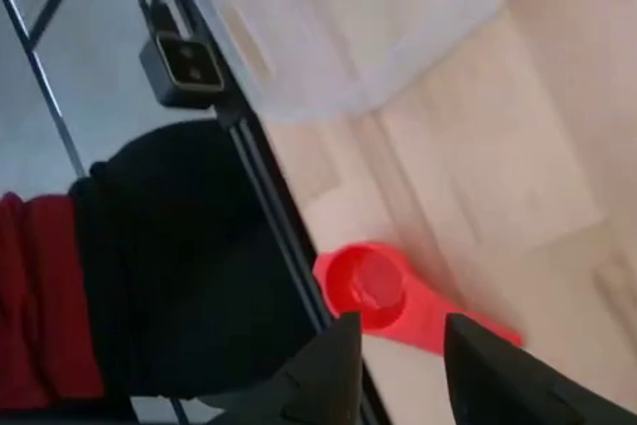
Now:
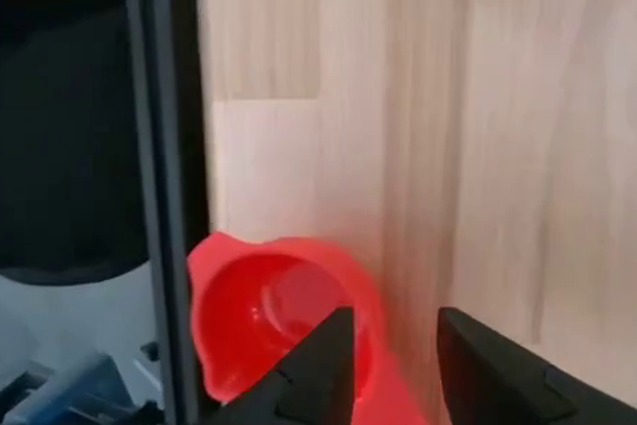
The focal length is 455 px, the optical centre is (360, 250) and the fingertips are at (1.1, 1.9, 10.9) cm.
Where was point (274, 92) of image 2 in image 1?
[324, 192]
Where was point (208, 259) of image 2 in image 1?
[321, 265]
